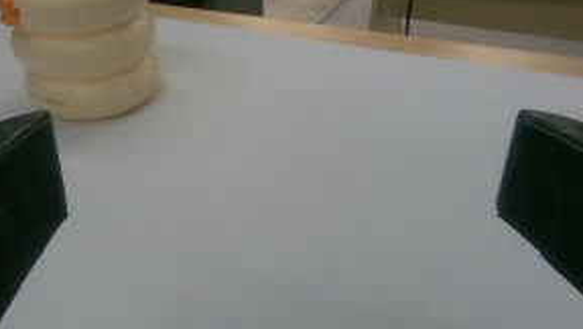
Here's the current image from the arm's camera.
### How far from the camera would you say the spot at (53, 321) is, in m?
0.183 m

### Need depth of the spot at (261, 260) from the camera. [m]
0.213 m

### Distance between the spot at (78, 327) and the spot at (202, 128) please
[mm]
158 mm

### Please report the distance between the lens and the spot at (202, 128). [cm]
30.5 cm

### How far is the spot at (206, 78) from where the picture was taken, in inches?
14.6 in

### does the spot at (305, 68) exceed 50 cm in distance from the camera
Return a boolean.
false

